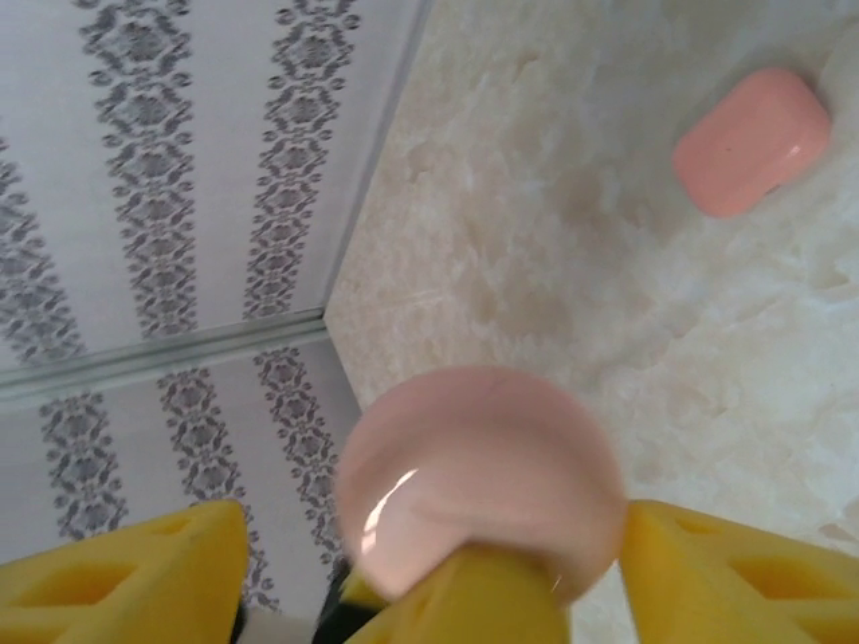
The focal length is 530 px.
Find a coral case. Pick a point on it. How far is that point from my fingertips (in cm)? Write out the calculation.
Where the fingertips would meet: pixel (433, 527), depth ≈ 9.3 cm
Coral case: pixel (752, 141), depth ≈ 21.5 cm
Forward = object depth - fingertip depth = 21.5 - 9.3 = 12.2 cm
Right of the fingertips ≈ 13.2 cm
Down from the fingertips ≈ -11.2 cm
Total distance = sqrt(forward^2 + right^2 + down^2) = sqrt(12.2^2 + 13.2^2 + (-11.2)^2) = 21.2 cm
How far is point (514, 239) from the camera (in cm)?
38.4
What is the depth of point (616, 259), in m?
0.311
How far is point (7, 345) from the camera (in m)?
0.603
